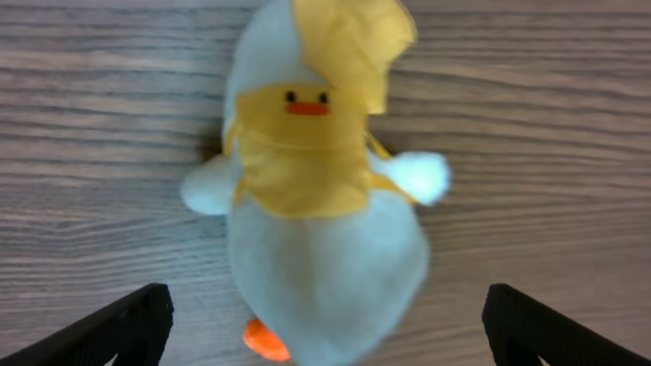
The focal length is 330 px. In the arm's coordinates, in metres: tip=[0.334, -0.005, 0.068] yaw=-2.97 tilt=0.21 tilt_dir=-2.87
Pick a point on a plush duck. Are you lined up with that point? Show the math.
Plush duck: at (315, 194)
Going straight down, the gripper lands at: (321, 302)
Offset right in the image ≈ 0.002 m
Offset up in the image ≈ 0.028 m
Image right, in the arm's axes = (cos(yaw), sin(yaw)) = (cos(-2.97), sin(-2.97)) = (-0.985, -0.171)
Image up, in the arm's axes = (-sin(yaw), cos(yaw)) = (0.171, -0.985)
Move = offset right × image right + offset up × image up = 0.002 × (-0.985, -0.171) + 0.028 × (0.171, -0.985) = (0.003, -0.028) m
Goal = tip + move = (0.334, -0.005) + (0.003, -0.028) = (0.337, -0.033) m
Length of the move = √(0.003² + (-0.028)²) = 0.028 m
Lined up (within 0.02 m)? 0.028 ≥ 0.02, so no
